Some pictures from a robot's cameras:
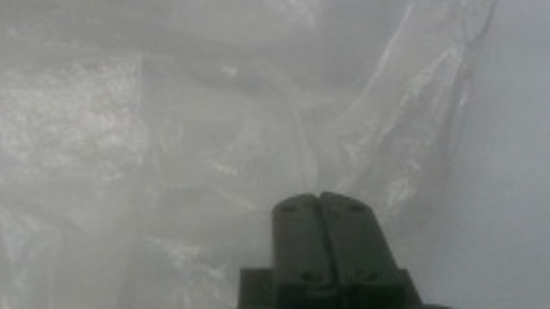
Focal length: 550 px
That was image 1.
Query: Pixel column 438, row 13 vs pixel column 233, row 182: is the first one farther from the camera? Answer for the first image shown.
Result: Yes
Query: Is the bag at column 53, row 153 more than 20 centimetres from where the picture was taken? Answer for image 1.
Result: No
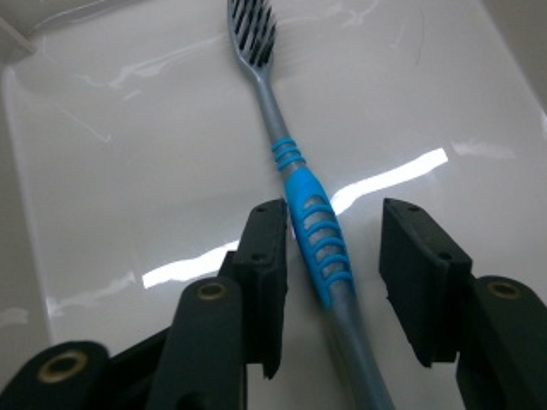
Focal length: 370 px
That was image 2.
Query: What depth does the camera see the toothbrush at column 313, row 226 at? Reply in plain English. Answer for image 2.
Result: Approximately 9.1 centimetres.
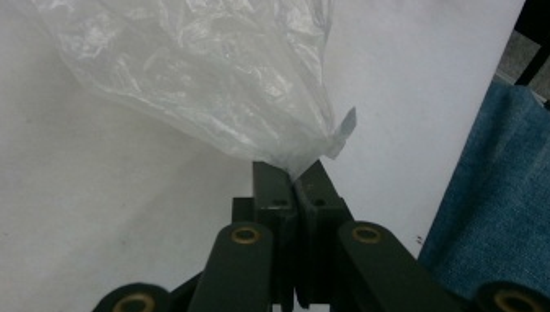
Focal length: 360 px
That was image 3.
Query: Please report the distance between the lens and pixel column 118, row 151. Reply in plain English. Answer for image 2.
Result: 12.9 centimetres or so.
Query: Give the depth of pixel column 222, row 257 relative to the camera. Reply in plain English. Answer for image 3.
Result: Looks like 6.5 centimetres.
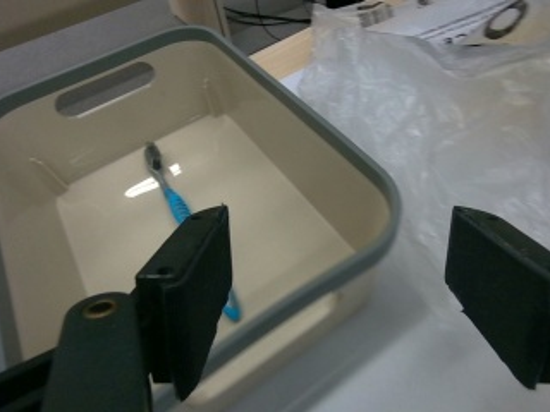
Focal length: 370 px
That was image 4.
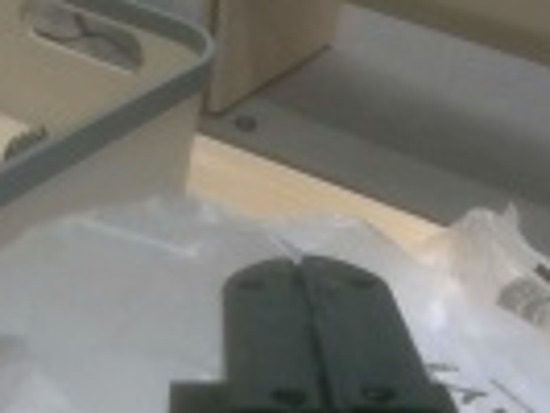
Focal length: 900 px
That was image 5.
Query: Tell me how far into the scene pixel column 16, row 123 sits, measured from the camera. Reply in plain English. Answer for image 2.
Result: Roughly 13.5 centimetres.
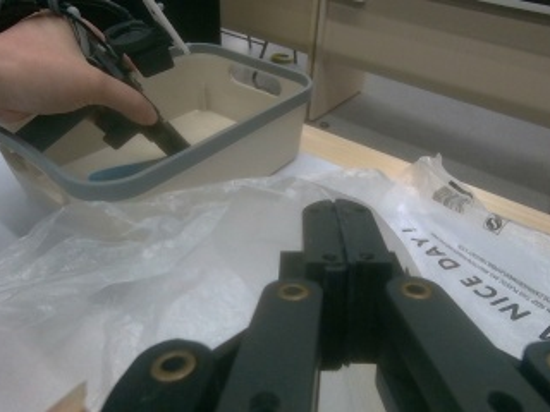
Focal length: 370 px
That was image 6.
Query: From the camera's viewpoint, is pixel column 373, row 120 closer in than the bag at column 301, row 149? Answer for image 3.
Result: No
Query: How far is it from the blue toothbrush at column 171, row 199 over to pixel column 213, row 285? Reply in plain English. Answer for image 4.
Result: Close to 22.9 centimetres.
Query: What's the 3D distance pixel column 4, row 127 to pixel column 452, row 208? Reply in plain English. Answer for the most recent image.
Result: About 37.0 centimetres, straight-line.
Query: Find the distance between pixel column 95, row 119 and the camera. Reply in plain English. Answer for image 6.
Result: The depth is 32.7 centimetres.
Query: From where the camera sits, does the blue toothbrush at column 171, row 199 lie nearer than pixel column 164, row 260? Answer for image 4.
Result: No
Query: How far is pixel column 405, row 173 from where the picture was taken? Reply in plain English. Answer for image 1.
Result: It's 13.1 centimetres away.
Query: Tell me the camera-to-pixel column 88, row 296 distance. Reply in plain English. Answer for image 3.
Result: Its depth is about 10.7 centimetres.
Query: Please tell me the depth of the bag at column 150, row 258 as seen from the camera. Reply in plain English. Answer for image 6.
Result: Around 30.9 centimetres.
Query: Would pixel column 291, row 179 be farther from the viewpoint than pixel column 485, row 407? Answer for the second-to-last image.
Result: Yes
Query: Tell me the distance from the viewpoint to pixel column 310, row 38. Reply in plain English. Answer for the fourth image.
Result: That's 48.2 centimetres.
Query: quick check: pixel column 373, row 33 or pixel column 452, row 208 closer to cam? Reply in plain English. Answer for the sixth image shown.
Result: Closer: pixel column 452, row 208
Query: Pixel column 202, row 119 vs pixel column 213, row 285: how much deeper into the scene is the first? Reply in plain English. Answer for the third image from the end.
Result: The gap is 29.2 centimetres.
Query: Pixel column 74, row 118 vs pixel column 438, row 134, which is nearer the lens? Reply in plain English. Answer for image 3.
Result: The closer one is pixel column 74, row 118.
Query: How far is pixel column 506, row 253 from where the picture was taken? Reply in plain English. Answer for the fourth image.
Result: Roughly 7.2 centimetres.
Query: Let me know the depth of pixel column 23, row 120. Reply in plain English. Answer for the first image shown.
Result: About 14.7 centimetres.
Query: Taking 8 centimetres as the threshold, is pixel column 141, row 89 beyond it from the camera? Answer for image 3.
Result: Yes
